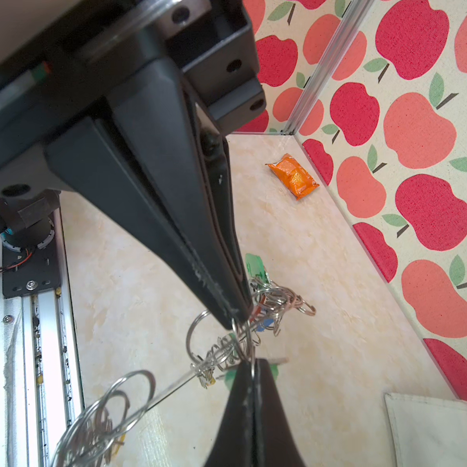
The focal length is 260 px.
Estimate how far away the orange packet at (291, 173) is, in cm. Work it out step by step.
Actual span: about 12.0 cm
Edges: (280, 160), (308, 193)
Apparent span = sqrt((308 - 280)^2 + (193 - 160)^2) = 43 px
Distance from the camera = focal length * actual span / apparent span = 260 * 12.0 / 43 = 72.6 cm
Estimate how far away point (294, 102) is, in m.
0.91
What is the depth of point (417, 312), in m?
0.70
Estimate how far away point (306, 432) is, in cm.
45.4
